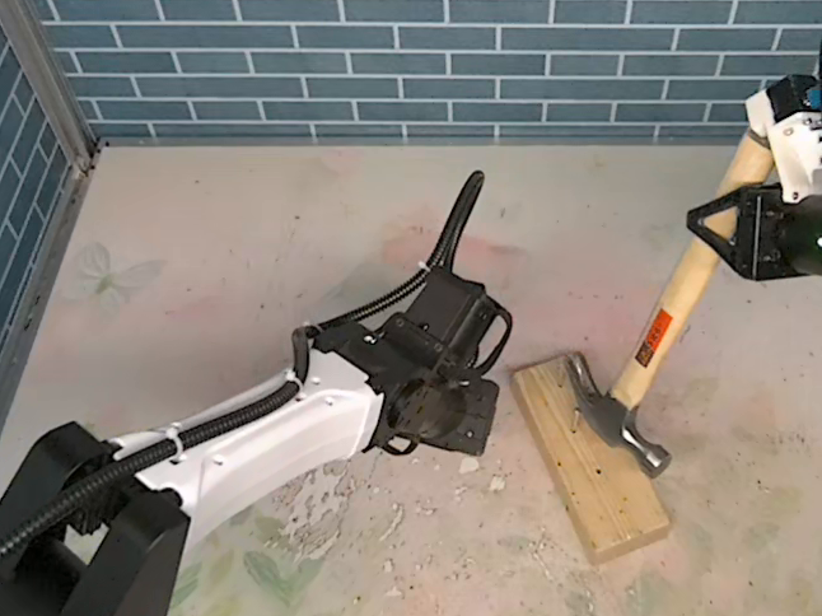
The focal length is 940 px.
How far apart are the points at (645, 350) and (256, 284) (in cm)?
49.7
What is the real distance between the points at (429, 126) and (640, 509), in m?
0.592
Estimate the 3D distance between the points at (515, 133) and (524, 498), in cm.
52.4
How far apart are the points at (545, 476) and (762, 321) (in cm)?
32.6
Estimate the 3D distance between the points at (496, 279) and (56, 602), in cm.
69.9
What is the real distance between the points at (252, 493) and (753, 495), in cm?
57.1
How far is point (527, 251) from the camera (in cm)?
113.6
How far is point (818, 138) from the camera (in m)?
0.673
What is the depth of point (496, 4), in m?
1.117
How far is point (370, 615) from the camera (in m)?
0.854
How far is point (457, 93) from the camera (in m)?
1.214
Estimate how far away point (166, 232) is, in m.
1.146
